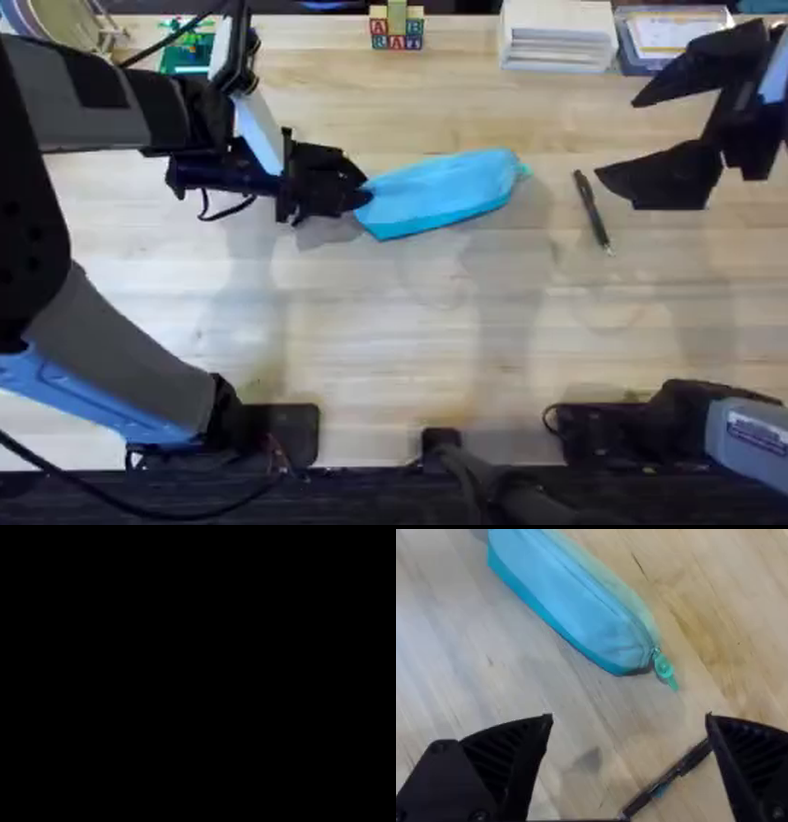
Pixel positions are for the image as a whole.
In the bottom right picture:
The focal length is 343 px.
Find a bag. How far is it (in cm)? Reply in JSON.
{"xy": [571, 598], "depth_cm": 33.2}
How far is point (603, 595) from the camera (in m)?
0.314
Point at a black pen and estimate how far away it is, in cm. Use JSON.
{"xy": [669, 775], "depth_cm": 37.8}
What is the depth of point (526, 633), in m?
0.402
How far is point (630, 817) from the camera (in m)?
0.369
